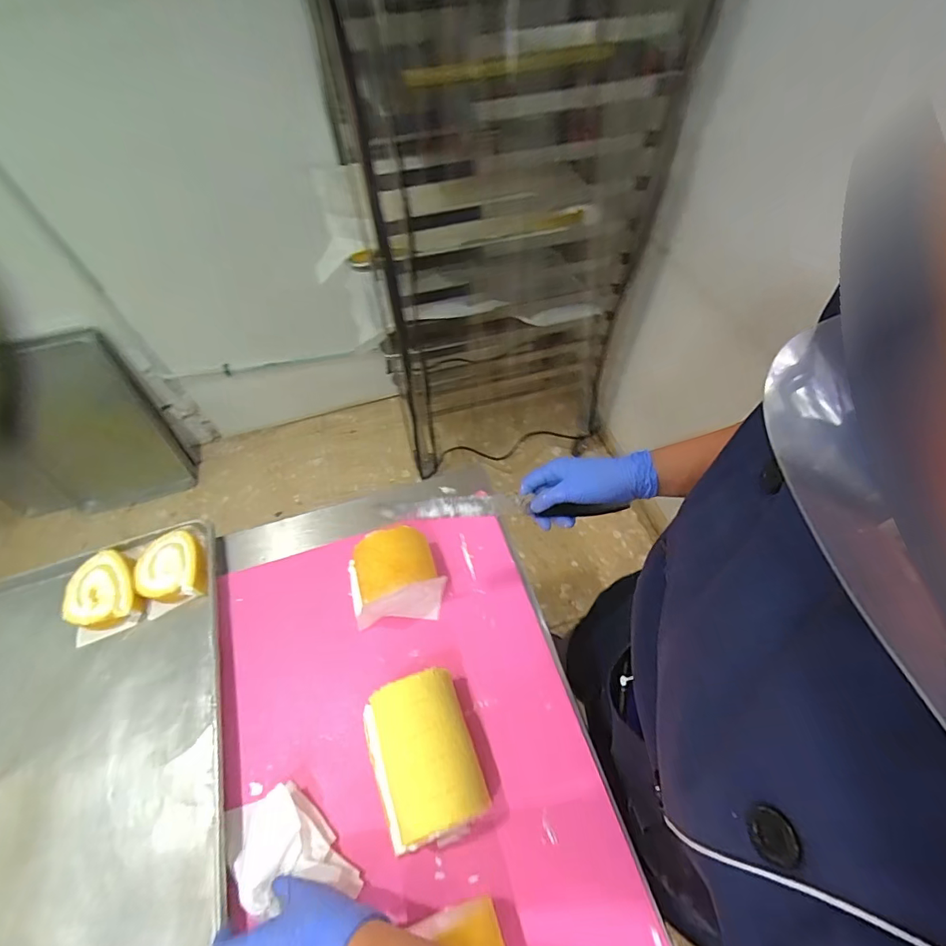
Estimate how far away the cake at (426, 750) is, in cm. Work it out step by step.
Opposite edges: (397, 680), (447, 836)
Physical size across the view ≈ 18.6 cm
Size in pixels = √((447 - 397)² + (836 - 680)²) = 164 px
Focal length ≈ 450 px
Depth = focal length · physical size / size in pixels = 450 · 18.6 / 164 = 51.0 cm
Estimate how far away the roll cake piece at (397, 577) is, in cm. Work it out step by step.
Opposite edges: (398, 525), (398, 618)
Physical size across the view ≈ 13.1 cm
Size in pixels = 618 - 525 = 93 px
Depth = focal length · physical size / size in pixels = 450 · 13.1 / 93 = 63.4 cm
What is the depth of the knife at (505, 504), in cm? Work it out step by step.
Opposite edges: (383, 509), (630, 506)
Physical size across the view ≈ 27.8 cm
Size in pixels = √((630 - 383)² + (509 - 506)²) = 247 px
Depth = focal length · physical size / size in pixels = 450 · 27.8 / 247 = 50.6 cm
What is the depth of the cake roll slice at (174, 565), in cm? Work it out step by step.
Opposite edges: (173, 529), (172, 602)
Physical size across the view ≈ 10.9 cm
Size in pixels = √((173 - 172)² + (602 - 529)²) = 73 px
Depth = focal length · physical size / size in pixels = 450 · 10.9 / 73 = 67.2 cm
